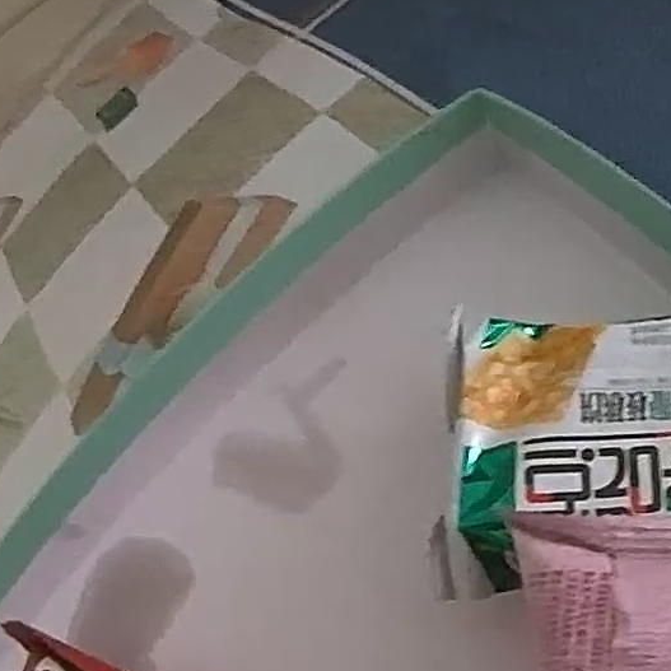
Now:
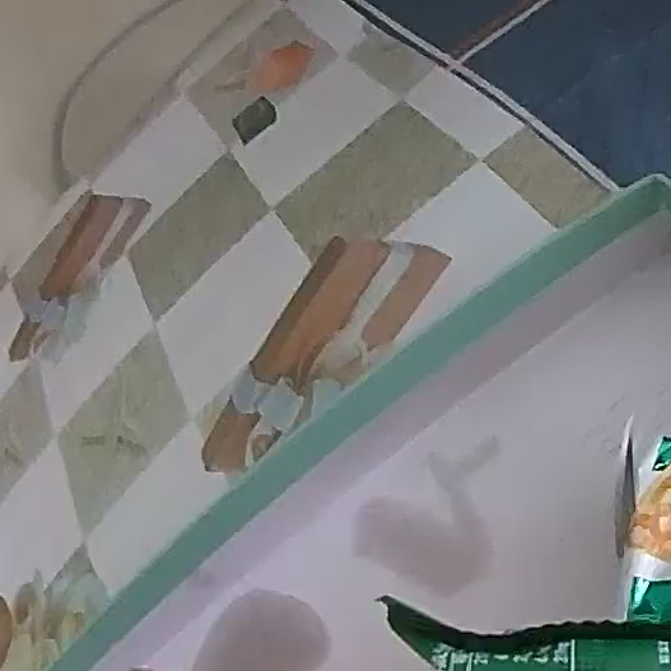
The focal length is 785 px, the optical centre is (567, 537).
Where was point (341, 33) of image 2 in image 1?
[197, 19]
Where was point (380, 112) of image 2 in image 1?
[231, 84]
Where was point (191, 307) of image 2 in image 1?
[59, 286]
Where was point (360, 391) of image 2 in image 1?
[199, 327]
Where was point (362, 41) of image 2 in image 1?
[215, 24]
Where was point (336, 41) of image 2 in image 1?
[192, 27]
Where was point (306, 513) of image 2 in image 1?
[165, 455]
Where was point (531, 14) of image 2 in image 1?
out of view
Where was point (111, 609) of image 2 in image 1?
out of view
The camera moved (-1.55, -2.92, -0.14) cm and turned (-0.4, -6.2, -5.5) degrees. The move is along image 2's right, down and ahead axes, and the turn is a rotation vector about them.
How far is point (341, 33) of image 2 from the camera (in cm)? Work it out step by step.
In image 1: (197, 19)
Lens distortion: too large to triangulate
Depth by eye ≈ 29.8 cm
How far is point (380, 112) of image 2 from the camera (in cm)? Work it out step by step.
In image 1: (231, 84)
Lens distortion: too large to triangulate
Depth by eye ≈ 27.2 cm
